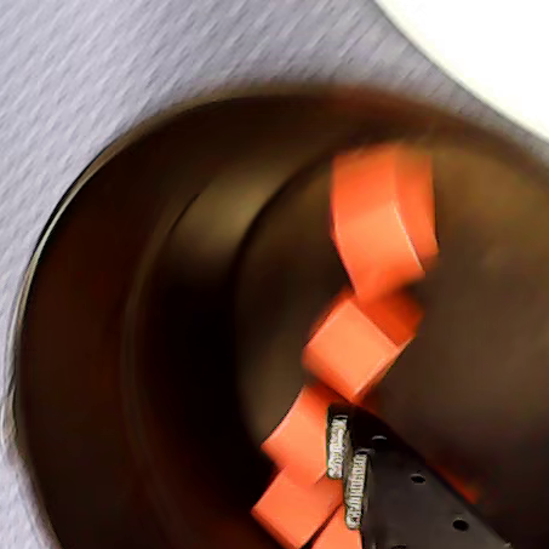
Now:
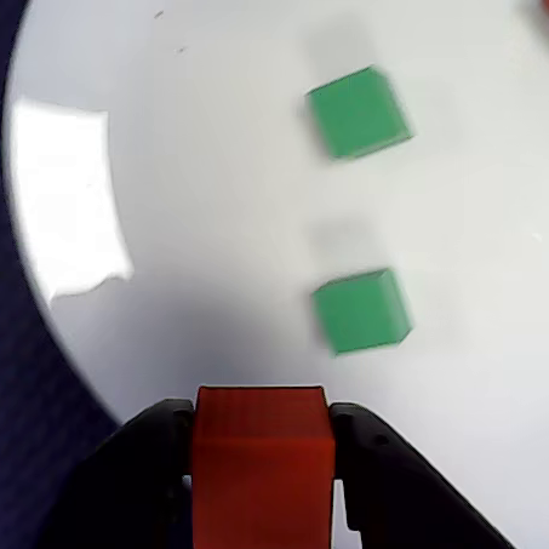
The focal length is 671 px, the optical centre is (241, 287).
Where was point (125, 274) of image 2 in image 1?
out of view
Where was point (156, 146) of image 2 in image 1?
out of view
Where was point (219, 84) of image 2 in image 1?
out of view
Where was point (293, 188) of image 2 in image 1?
out of view
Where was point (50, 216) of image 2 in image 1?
out of view
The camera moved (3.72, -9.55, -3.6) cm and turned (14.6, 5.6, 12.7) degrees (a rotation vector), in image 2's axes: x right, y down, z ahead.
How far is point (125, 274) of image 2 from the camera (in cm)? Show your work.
Same point in image 1: out of view, so can't triangulate
Depth: about 25.2 cm
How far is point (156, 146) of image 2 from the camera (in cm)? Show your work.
Same point in image 1: out of view, so can't triangulate
Depth: about 24.3 cm
